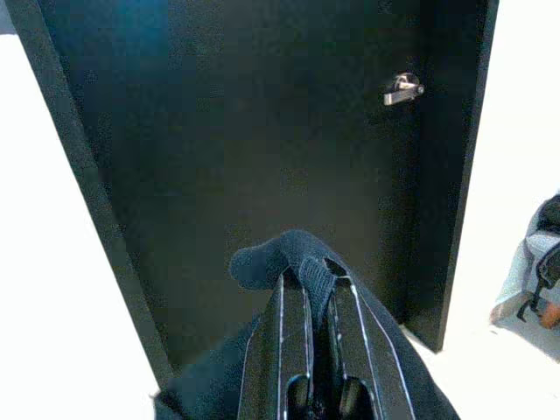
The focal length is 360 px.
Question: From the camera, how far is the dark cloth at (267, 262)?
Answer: 11.6 centimeters

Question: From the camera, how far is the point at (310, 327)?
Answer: 7.7 centimeters

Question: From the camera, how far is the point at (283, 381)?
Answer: 6.8 centimeters

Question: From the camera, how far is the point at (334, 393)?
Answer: 7.0 centimeters

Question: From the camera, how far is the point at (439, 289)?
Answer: 101.6 centimeters

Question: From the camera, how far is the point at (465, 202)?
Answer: 86.5 centimeters

